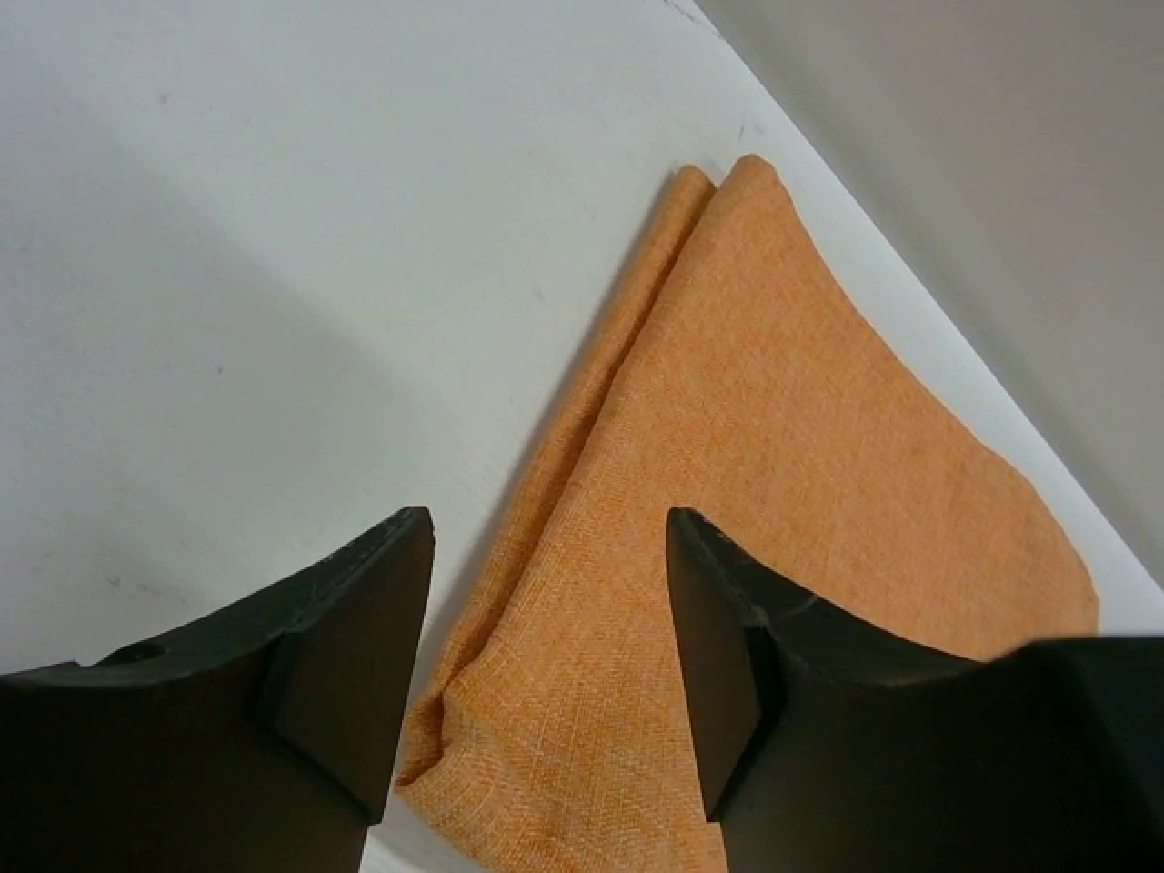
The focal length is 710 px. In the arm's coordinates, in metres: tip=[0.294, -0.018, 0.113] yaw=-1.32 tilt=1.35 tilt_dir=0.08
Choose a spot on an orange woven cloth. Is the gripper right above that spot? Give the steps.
Orange woven cloth: pixel (733, 391)
Where the gripper would land: (376, 603)
Offset right in the image ≈ 0.167 m
Offset up in the image ≈ 0.120 m
Image right, in the arm's axes = (cos(yaw), sin(yaw)) = (cos(-1.32), sin(-1.32)) = (0.248, -0.969)
Image up, in the arm's axes = (-sin(yaw), cos(yaw)) = (0.969, 0.248)
Move = offset right × image right + offset up × image up = 0.167 × (0.248, -0.969) + 0.120 × (0.969, 0.248) = (0.158, -0.132) m
New position = tip + move = (0.294, -0.018) + (0.158, -0.132) = (0.452, -0.150) m
Length of the move = √(0.158² + (-0.132)²) = 0.206 m
Lined up (within 0.02 m)? 0.206 ≥ 0.02, so no
